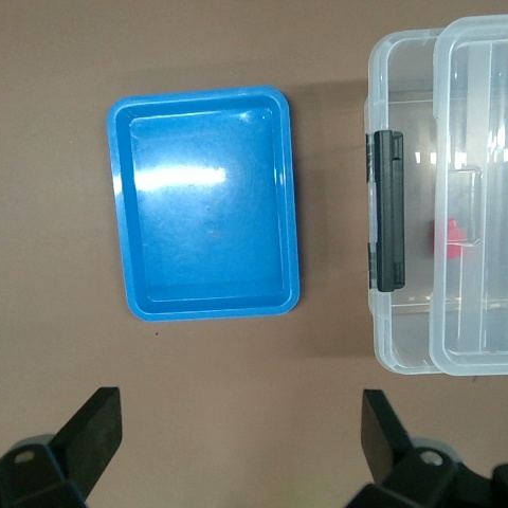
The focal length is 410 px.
1. I'm curious how wide the blue tray is. Report lengths in cm.
26.2 centimeters
